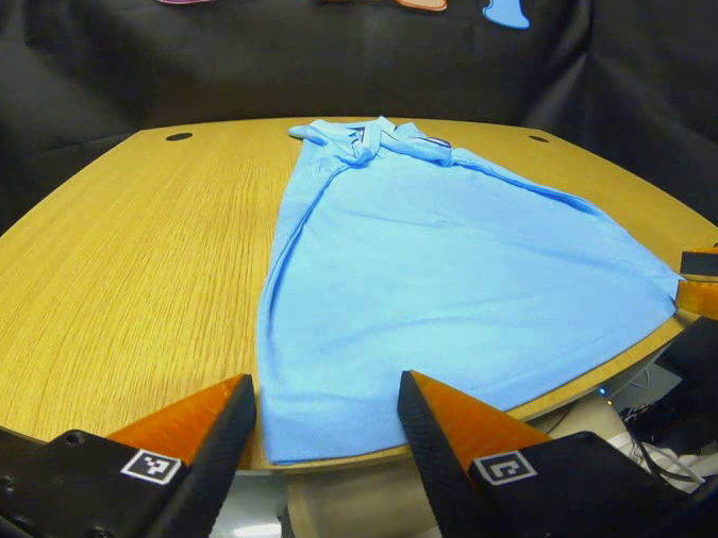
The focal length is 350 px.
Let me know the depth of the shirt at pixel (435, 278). Roughly 243 millimetres.
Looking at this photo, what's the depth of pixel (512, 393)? Its depth is about 163 millimetres.
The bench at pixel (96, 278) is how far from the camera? I'd say 212 millimetres.
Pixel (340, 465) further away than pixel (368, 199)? No
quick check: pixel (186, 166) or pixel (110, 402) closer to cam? Pixel (110, 402), I think.
